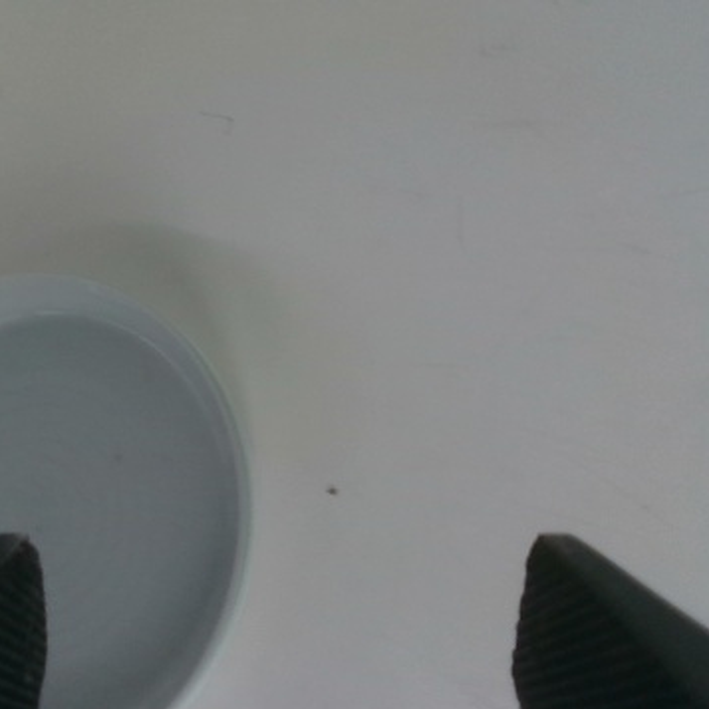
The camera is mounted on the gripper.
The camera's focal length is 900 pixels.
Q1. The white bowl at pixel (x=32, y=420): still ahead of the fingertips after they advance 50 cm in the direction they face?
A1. No.

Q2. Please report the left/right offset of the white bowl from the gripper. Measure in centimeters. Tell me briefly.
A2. 8.7 cm to the left, more or less.

